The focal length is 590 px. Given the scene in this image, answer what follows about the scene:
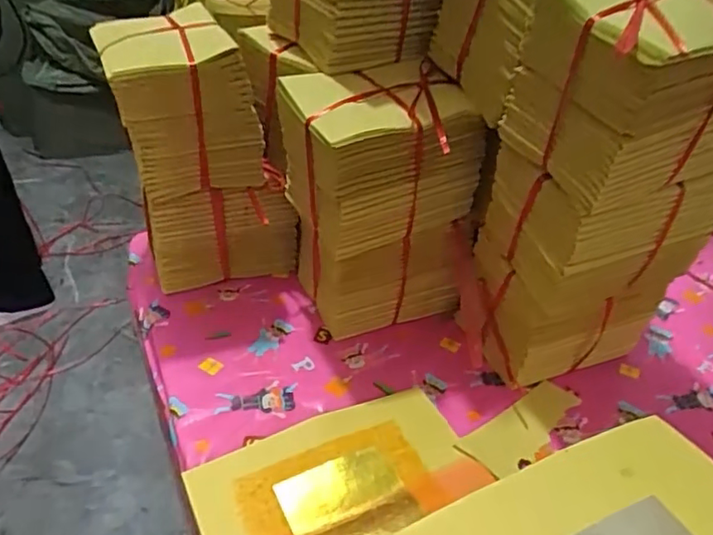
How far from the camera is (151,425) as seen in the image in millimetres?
1400

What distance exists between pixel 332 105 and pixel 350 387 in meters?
0.270

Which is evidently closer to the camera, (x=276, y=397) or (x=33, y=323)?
(x=276, y=397)

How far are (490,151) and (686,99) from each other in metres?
0.205

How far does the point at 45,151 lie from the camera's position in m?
2.239

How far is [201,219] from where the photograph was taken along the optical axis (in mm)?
633

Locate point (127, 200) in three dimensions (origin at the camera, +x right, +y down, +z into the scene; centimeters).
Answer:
(-82.5, -24.3, 213.0)

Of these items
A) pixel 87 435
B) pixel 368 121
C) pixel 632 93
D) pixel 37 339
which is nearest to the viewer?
pixel 632 93

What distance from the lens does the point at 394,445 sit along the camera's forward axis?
1.710ft

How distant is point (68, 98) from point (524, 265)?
210.8cm

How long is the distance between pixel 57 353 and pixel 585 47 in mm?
1566

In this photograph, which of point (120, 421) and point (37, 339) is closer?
point (120, 421)

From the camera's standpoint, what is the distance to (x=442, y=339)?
654 mm

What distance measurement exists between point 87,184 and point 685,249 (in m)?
2.164

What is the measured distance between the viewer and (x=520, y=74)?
461mm

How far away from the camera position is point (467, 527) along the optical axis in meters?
0.300

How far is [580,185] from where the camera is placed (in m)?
0.432

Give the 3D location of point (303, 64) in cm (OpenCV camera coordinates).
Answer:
(-5.1, -19.4, 56.5)

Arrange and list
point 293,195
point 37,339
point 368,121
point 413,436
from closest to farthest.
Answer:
point 368,121
point 413,436
point 293,195
point 37,339

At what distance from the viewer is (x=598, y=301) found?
0.544m

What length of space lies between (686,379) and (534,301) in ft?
0.785

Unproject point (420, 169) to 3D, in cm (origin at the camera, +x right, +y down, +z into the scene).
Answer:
(5.7, -8.8, 53.3)

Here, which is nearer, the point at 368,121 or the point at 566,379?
the point at 368,121
